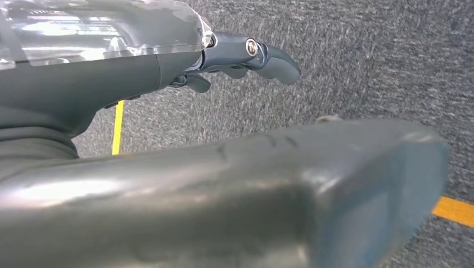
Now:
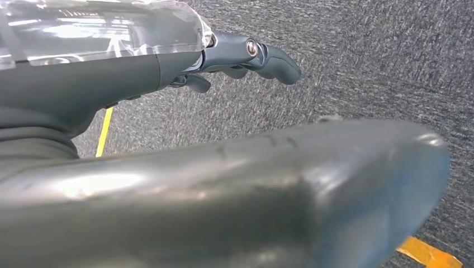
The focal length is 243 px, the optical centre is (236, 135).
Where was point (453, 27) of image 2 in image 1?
out of view
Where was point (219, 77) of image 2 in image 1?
hidden
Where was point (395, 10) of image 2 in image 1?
out of view
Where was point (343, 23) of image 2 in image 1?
out of view
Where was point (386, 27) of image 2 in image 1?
out of view
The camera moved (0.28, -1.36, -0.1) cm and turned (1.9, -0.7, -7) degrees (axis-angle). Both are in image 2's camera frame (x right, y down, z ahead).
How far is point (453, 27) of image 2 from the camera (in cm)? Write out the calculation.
In image 1: out of view, so can't triangulate
Depth by eye ≈ 34.7 cm
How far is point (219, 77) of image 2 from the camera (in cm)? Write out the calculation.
In image 1: hidden, so can't triangulate
Depth by eye ≈ 53.4 cm
